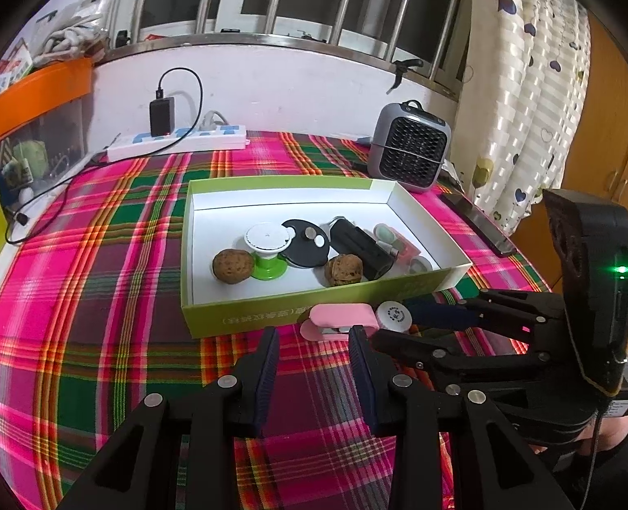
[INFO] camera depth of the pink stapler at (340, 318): 15.0 centimeters
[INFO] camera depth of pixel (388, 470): 10.0 centimeters
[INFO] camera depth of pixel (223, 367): 13.2 centimeters
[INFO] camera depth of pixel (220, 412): 6.0 centimeters
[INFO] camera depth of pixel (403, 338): 13.7 centimeters
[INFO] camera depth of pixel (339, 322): 14.8 centimeters
